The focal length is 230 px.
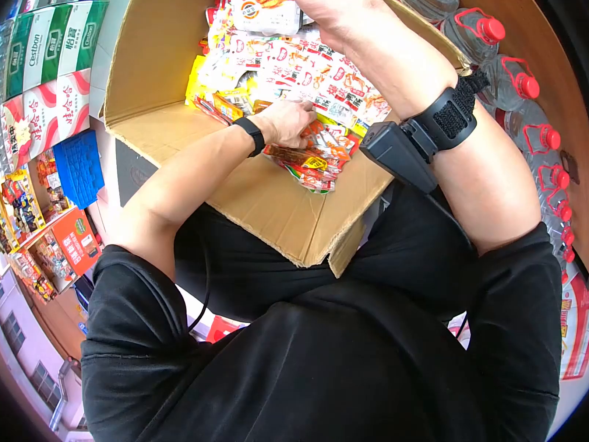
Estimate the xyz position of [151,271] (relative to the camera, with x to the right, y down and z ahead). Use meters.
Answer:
(-0.133, 0.049, 0.176)

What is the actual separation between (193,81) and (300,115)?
373 millimetres

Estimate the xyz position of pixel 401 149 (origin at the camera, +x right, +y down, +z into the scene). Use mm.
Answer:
(79, -52, 147)

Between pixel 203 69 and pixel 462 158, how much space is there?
0.560 meters

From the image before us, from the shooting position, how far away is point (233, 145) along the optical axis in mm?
306

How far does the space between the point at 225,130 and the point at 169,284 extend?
251 millimetres

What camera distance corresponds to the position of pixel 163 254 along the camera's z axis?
0.693 ft

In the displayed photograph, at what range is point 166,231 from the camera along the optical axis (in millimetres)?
226

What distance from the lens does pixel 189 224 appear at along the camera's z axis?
391 millimetres

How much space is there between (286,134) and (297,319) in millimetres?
313

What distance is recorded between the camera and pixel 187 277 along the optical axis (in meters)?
0.380

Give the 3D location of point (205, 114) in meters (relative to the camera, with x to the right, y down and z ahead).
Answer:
(-0.254, -0.295, 0.550)

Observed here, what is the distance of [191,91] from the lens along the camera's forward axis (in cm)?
52.1

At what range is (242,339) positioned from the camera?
0.764ft

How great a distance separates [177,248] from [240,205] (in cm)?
15.5

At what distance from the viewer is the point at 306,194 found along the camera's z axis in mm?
527

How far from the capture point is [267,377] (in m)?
0.167
